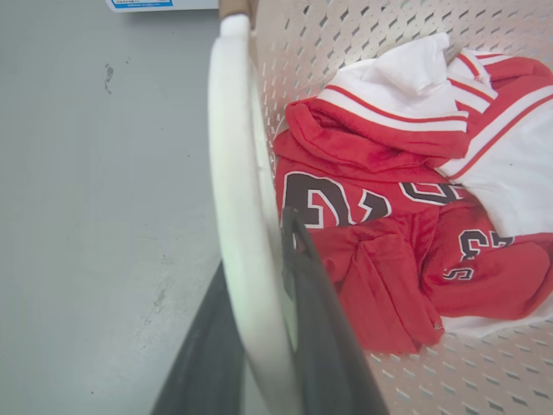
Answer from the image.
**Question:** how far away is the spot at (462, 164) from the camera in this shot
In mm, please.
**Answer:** 196 mm.

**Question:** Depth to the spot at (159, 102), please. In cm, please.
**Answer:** 24.3 cm.

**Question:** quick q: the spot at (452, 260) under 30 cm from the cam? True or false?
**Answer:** True.

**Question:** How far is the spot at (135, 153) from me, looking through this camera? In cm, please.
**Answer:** 24.1 cm.

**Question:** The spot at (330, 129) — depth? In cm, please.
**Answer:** 20.3 cm.

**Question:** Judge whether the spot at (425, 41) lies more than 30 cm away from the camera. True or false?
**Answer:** False.

